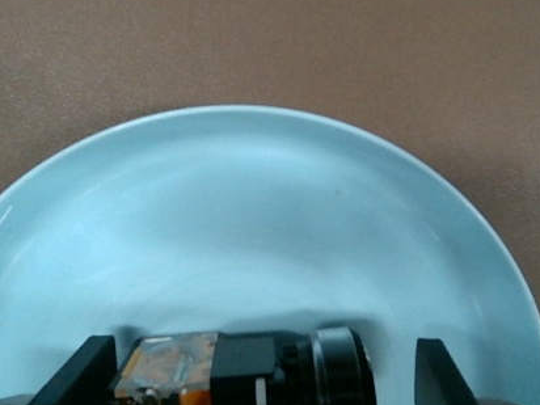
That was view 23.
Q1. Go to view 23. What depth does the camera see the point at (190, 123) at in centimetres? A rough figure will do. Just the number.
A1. 14

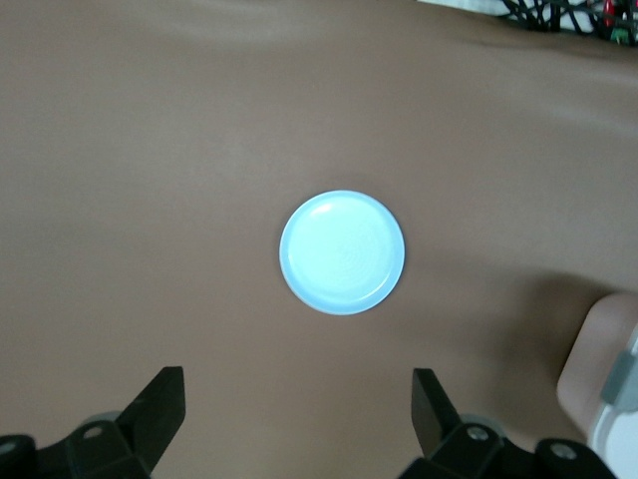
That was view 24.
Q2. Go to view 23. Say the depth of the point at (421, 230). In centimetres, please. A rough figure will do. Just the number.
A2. 15

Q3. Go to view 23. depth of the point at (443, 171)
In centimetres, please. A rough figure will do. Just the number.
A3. 16

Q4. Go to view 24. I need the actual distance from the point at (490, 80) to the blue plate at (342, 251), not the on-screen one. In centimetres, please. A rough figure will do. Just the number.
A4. 33

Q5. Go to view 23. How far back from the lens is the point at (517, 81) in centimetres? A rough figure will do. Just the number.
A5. 16

